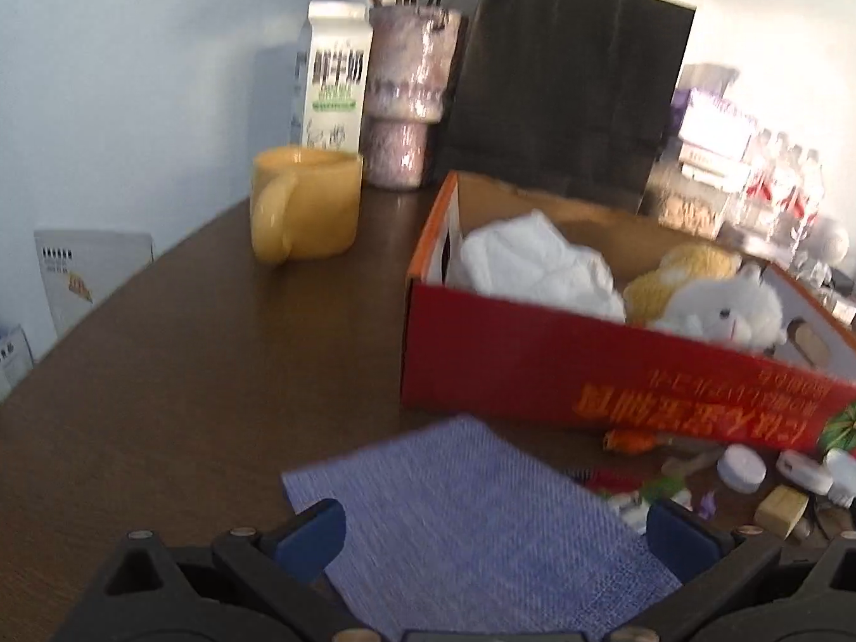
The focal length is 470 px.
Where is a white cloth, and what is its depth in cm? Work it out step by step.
Position in the image: (519, 259)
Edge pixels: (462, 243), (611, 273)
Apparent size = √((611 − 462)² + (273 − 243)²) = 152 px
Physical size ≈ 8.9 cm
Depth = focal length × physical size ÷ apparent size = 470 × 8.9 ÷ 152 = 27.5 cm
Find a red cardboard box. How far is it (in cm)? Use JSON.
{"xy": [476, 353], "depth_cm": 21.6}
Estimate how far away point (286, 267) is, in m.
0.336
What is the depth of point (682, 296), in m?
0.281
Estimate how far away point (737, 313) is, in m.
0.248
